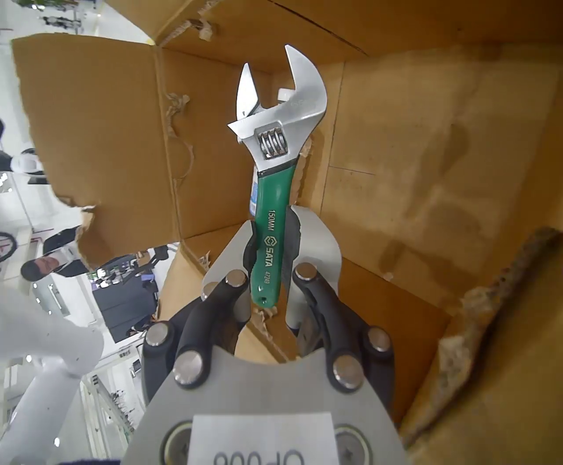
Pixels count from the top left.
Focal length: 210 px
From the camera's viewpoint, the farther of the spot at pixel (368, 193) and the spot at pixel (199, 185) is the spot at pixel (199, 185).
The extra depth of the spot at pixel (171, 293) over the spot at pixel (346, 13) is 6.2 inches.
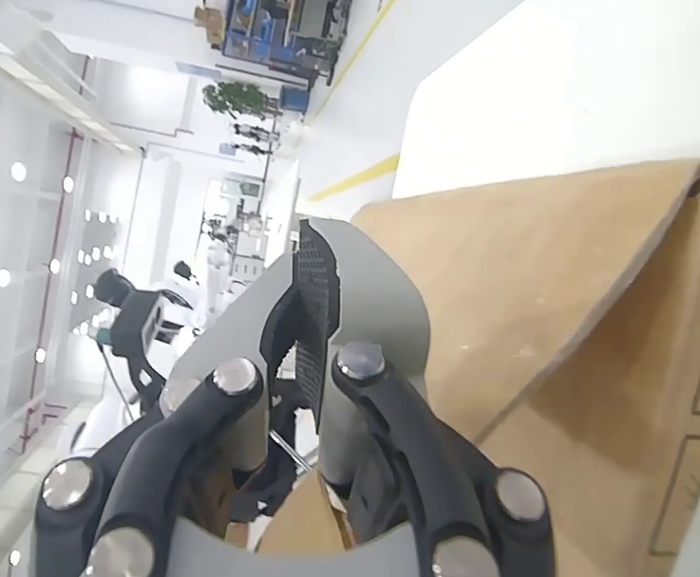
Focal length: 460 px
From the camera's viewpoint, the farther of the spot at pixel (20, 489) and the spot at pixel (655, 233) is the spot at pixel (20, 489).
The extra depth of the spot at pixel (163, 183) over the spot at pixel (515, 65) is 241.1 inches.
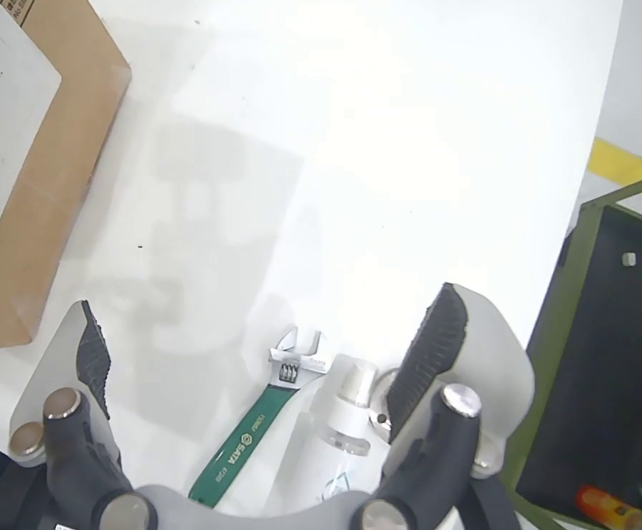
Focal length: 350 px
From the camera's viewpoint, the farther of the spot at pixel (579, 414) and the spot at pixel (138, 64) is the spot at pixel (579, 414).
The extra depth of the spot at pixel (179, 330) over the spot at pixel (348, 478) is 1.6 inches.
